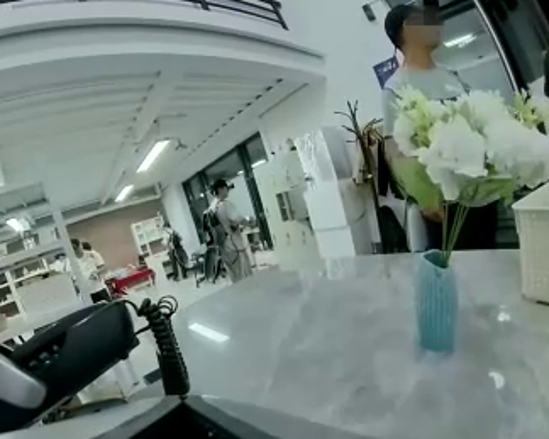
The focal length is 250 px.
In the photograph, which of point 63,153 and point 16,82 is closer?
point 16,82

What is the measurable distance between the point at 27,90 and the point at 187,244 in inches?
127.03

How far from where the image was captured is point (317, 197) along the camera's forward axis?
320.6cm

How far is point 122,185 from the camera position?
12.160 ft

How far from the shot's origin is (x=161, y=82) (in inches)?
89.80

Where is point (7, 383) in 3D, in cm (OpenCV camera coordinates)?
(-17.9, 11.2, 9.0)

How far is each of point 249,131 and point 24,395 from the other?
14.140 feet

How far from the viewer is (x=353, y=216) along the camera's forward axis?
10.317ft

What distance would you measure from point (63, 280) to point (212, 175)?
11.694ft

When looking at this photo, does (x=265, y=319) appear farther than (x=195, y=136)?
No

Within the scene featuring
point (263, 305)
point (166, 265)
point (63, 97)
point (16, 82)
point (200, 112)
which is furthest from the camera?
point (166, 265)

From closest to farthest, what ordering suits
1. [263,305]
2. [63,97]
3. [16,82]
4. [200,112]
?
[263,305] < [16,82] < [63,97] < [200,112]

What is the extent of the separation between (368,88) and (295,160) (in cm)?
120.2

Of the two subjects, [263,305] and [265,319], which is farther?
[263,305]

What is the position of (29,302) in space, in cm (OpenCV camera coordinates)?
(-134.0, 43.3, 94.5)

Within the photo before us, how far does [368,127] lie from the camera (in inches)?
114.59

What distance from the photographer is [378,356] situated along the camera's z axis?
0.321m

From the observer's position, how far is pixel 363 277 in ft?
2.091

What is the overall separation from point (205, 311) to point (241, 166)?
12.906ft

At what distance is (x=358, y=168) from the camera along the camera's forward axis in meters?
2.989

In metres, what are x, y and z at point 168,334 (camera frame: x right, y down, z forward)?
(-0.083, 0.095, 0.183)

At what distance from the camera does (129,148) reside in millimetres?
3278

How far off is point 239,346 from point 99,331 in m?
0.304
